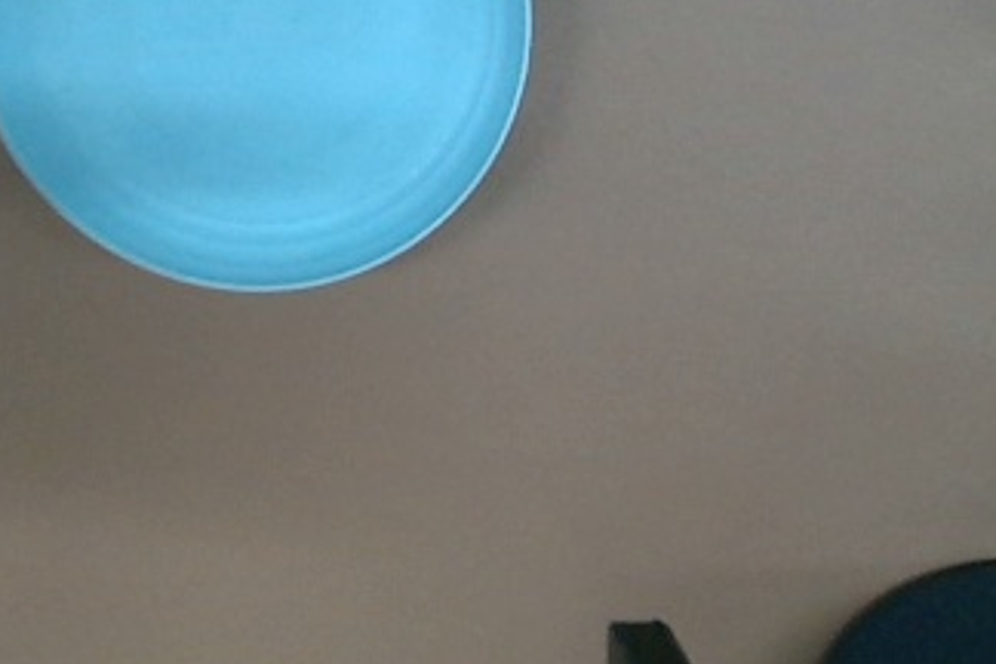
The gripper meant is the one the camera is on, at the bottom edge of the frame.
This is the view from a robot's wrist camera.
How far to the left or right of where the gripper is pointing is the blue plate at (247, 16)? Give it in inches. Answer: left by 0.8 inches
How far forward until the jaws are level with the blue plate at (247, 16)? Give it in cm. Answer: approx. 28.9 centimetres
